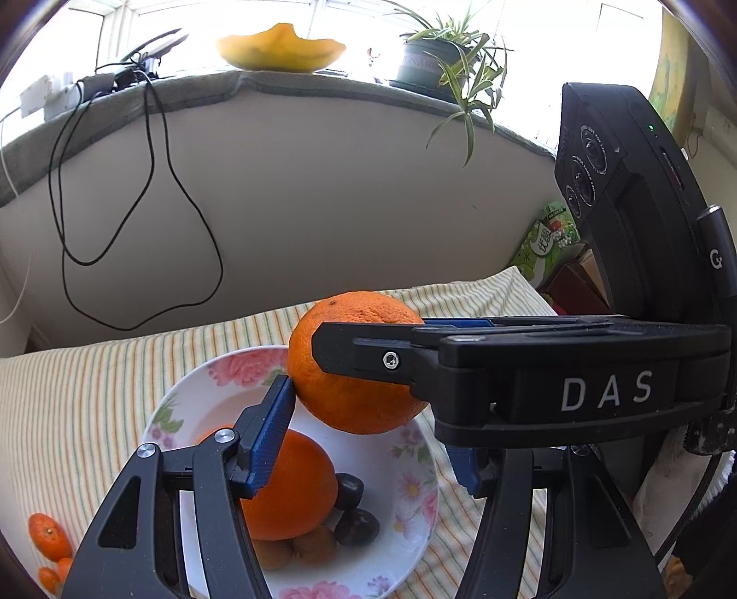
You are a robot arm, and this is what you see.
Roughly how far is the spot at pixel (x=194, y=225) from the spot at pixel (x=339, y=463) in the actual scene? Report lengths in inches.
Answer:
12.9 inches
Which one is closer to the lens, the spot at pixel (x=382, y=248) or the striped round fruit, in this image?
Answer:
Not in this picture
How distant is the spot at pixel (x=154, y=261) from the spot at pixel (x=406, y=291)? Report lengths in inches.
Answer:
13.3 inches
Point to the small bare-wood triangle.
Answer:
Not in the image
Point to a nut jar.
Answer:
Nut jar not found
